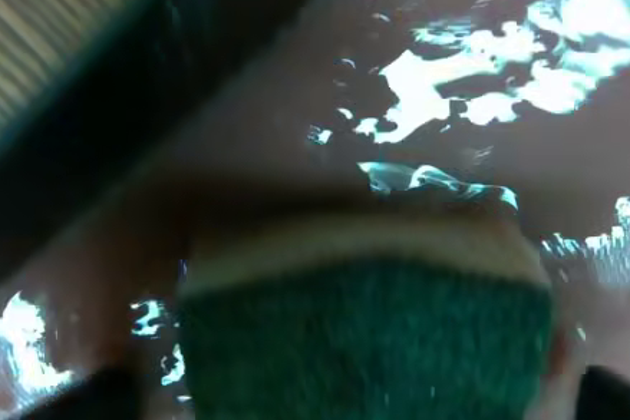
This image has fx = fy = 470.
Along its own axes, the gripper should go toward the green sponge by 0.2 centimeters right and 1.8 centimeters up.
Seen from the camera, the green sponge lies at a depth of 7.6 centimeters.
